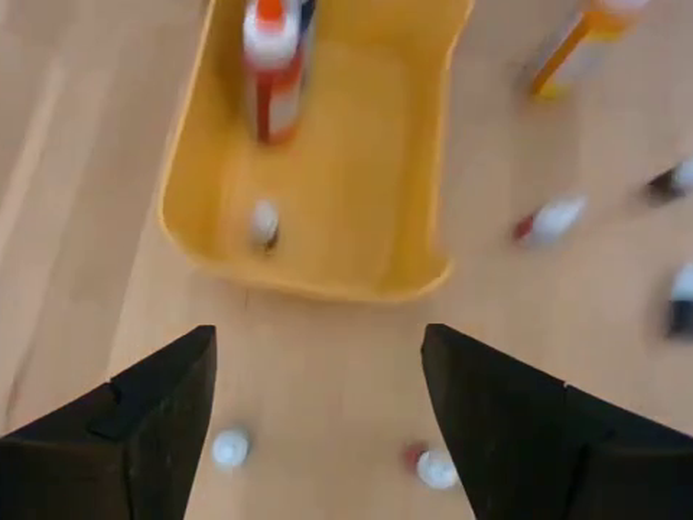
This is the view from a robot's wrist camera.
Q1. An arrow drawn on the photo from the red-capped food coloring bottle located at (x=273, y=62) to the orange bottle located at (x=588, y=31) points which way horizontally, left or right?
A1. Right

Q2. Trading the positions of the red-capped food coloring bottle located at (x=273, y=62) and the orange bottle located at (x=588, y=31), which of them, the red-capped food coloring bottle located at (x=273, y=62) or the orange bottle located at (x=588, y=31), moves to the left?
A2. The orange bottle

